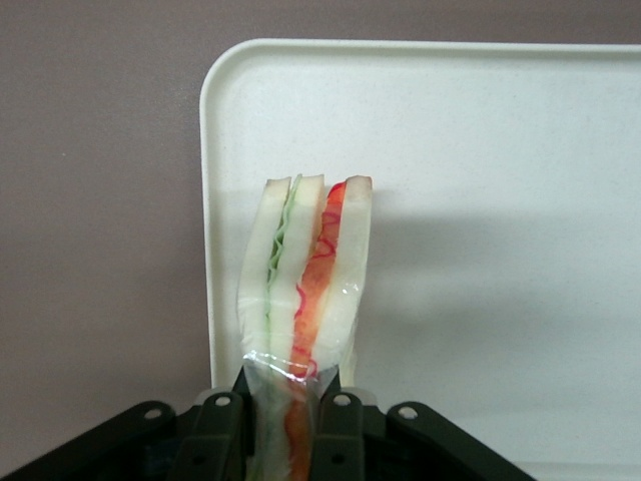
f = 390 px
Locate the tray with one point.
(482, 199)

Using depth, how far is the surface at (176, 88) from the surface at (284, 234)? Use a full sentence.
Taking depth into account, the surface at (176, 88) and the surface at (284, 234) are 4.7 in apart.

